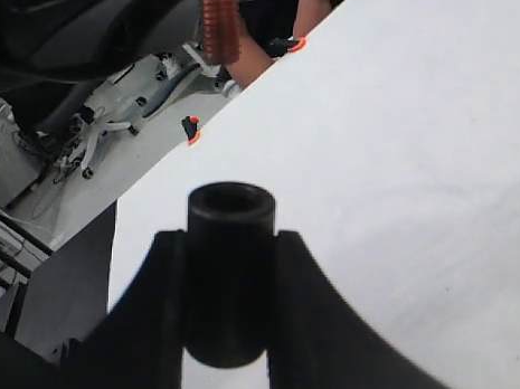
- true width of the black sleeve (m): 0.017
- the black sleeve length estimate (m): 0.036
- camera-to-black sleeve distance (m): 0.104
